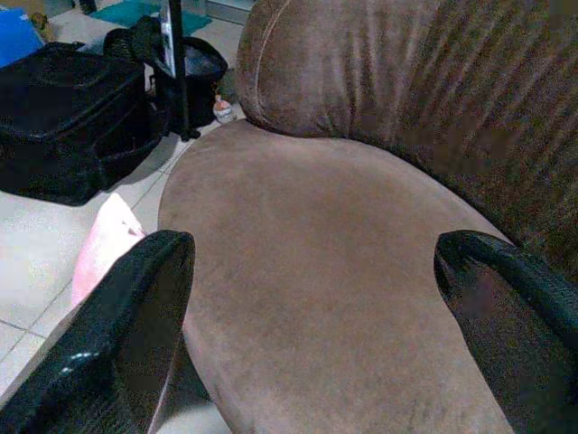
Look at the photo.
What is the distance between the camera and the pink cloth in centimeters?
Approximately 54cm.
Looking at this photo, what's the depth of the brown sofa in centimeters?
Approximately 71cm.
